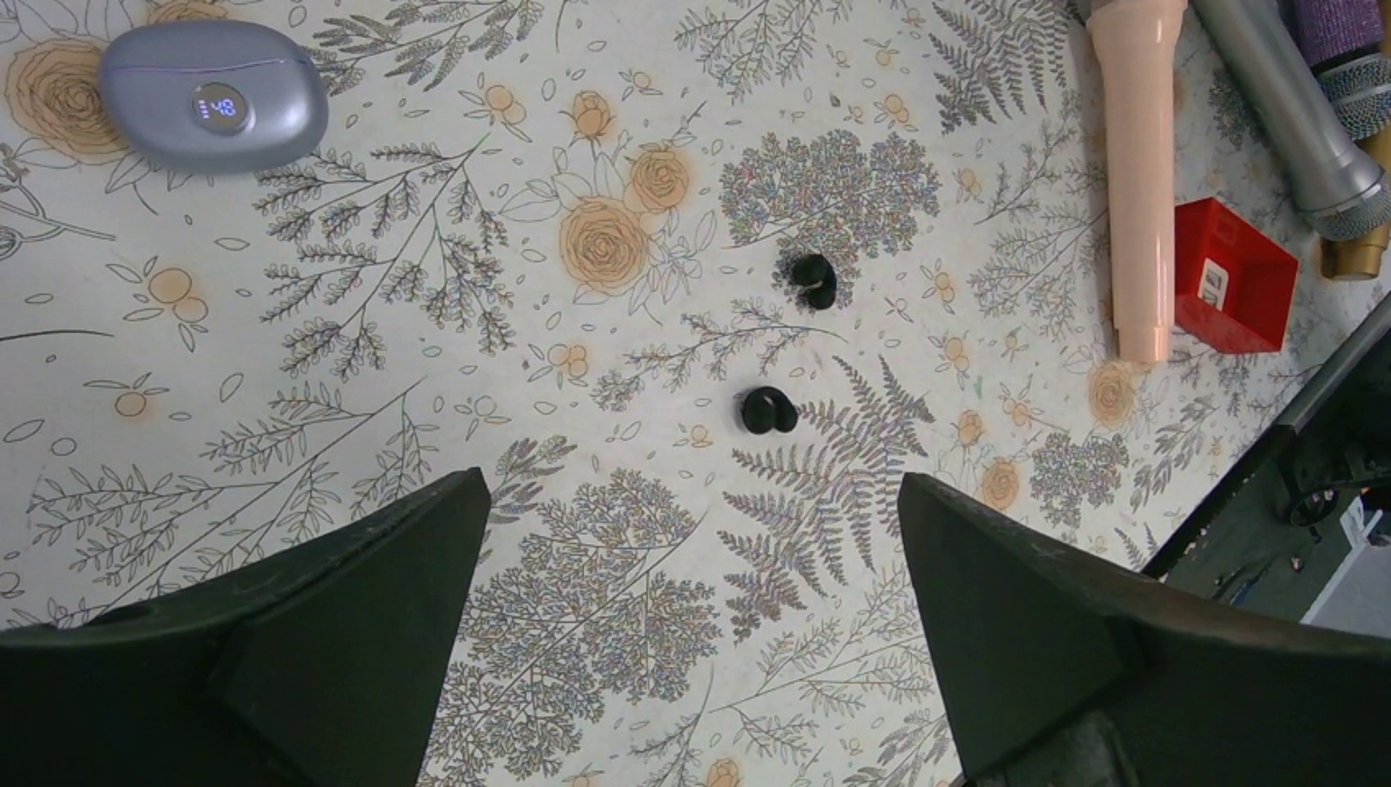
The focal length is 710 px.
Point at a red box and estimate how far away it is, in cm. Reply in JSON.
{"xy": [1231, 276], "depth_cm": 47.8}
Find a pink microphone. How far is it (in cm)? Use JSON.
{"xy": [1137, 164], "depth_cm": 40.4}
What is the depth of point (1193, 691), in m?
0.061
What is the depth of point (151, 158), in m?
0.226
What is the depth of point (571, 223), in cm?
29.8
